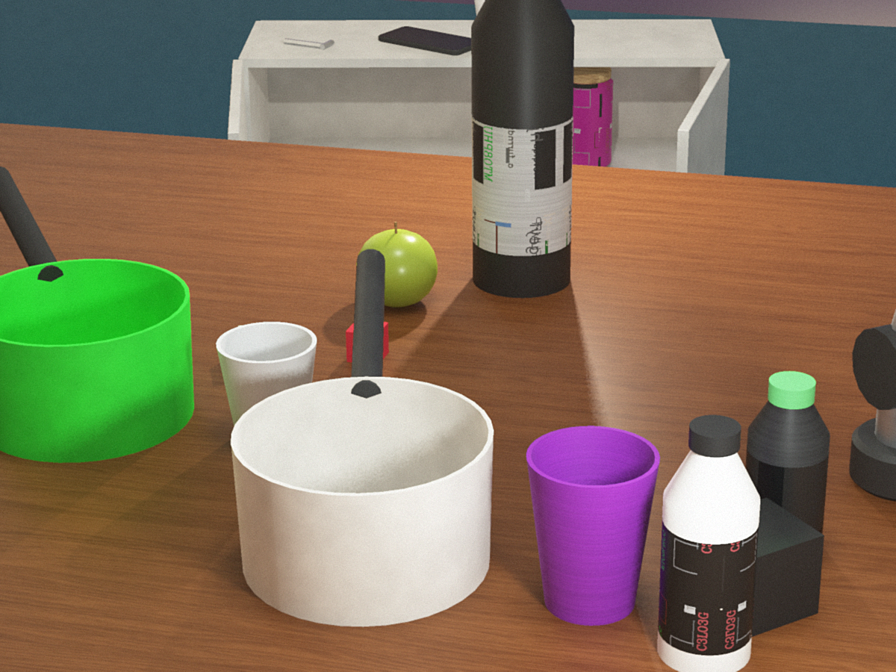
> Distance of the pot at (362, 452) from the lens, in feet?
4.4
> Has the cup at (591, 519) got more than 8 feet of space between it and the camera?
No.
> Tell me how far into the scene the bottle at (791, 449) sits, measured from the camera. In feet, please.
4.1
